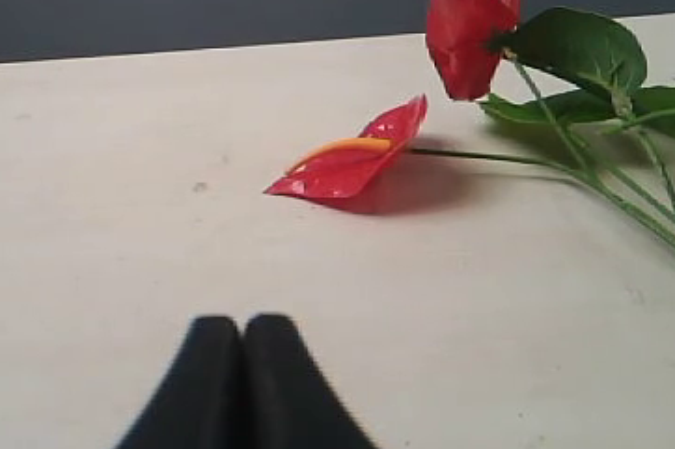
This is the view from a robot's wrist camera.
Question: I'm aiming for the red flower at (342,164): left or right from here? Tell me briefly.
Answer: Going by the photo, right.

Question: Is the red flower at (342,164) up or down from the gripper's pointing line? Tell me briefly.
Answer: Move down.

